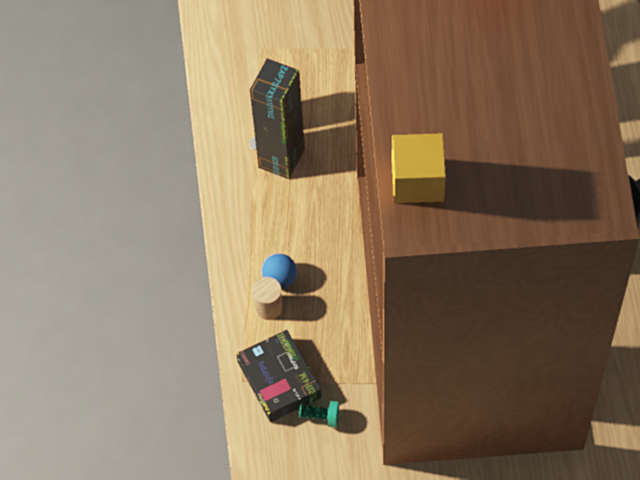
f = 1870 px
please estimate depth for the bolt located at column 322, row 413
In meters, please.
2.18 m

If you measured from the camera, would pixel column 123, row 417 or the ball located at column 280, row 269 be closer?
the ball located at column 280, row 269

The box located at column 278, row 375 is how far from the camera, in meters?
2.19 m

